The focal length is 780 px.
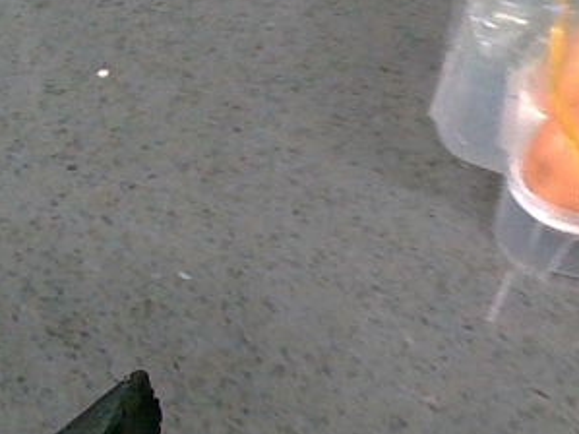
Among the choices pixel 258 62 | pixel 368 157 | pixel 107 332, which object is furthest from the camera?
pixel 258 62

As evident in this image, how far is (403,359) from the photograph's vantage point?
249 mm

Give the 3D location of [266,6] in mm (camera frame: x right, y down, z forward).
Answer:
(-10, -100, 376)

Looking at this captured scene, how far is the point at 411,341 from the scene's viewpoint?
9.98 inches

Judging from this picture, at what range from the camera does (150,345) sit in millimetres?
252

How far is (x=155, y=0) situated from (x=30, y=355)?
19.2cm

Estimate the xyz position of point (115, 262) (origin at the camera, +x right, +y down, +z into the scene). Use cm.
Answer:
(-5.8, 1.6, 27.4)

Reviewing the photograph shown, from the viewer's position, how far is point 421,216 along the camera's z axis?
0.950 feet

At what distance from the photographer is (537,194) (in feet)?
0.833

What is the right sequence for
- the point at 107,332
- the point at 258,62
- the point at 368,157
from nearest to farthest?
the point at 107,332, the point at 368,157, the point at 258,62

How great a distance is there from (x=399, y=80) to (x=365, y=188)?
0.229ft

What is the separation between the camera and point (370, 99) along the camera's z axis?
0.333m

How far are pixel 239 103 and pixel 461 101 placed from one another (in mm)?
123

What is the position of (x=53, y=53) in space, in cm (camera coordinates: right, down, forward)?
(-10.0, -7.0, 34.7)

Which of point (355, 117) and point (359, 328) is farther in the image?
point (355, 117)

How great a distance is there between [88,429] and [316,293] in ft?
0.590

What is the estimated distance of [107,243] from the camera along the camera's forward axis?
279mm

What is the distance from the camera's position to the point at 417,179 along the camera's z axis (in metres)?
0.303

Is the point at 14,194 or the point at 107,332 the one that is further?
the point at 14,194

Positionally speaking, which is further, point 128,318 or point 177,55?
point 177,55

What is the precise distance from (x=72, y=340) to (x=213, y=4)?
18.8 cm

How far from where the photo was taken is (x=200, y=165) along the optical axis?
305 millimetres

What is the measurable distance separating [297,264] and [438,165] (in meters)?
0.076
